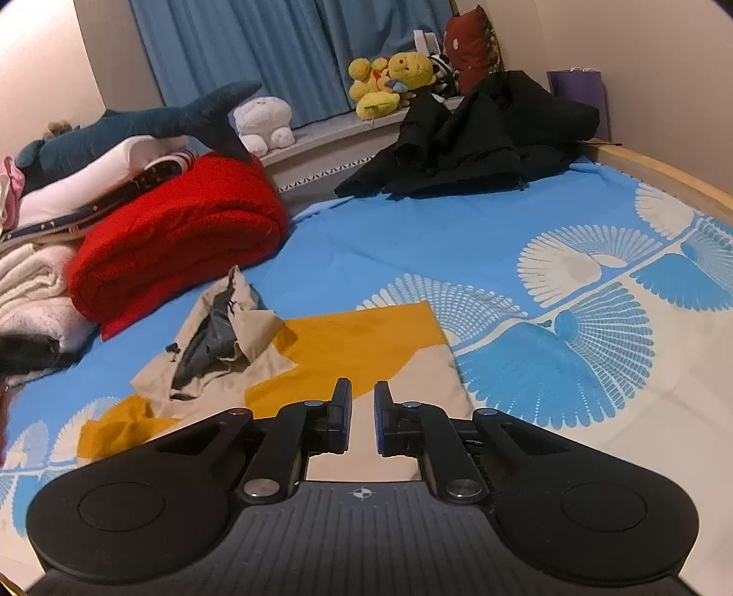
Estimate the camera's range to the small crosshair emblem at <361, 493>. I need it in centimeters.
around 5.6 cm

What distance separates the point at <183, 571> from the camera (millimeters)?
around 33 mm

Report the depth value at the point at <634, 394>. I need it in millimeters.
around 253 mm

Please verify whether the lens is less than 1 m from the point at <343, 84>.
no

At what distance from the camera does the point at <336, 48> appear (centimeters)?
around 143.1 cm

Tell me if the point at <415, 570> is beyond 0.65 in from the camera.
yes

